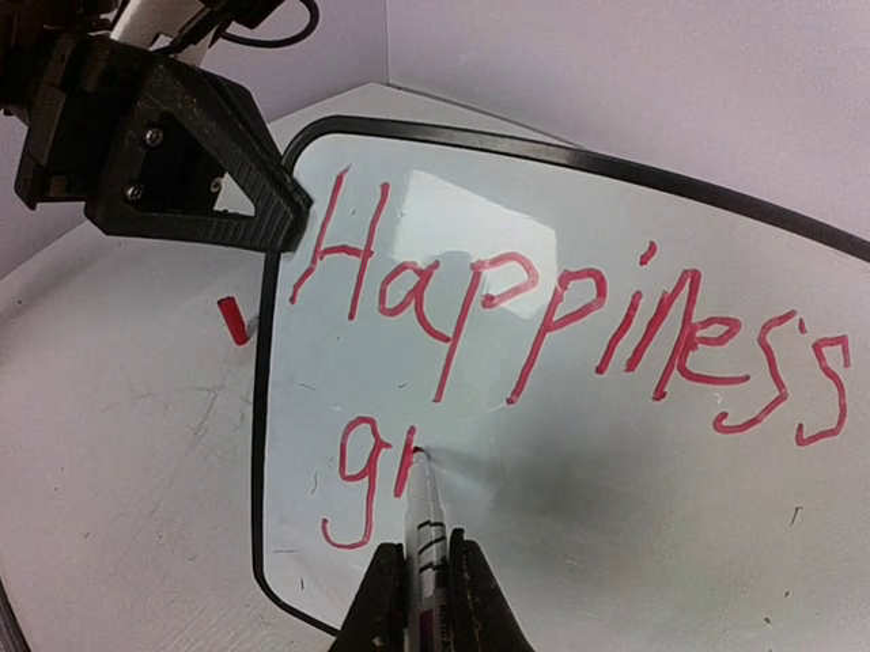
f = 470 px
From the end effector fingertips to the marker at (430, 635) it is 1.3 inches.
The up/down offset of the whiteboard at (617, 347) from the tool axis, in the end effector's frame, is 1.2 inches up.
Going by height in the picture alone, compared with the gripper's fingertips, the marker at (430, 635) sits lower.
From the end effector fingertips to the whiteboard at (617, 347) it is 2.8 inches.
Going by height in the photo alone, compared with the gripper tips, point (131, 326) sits higher.
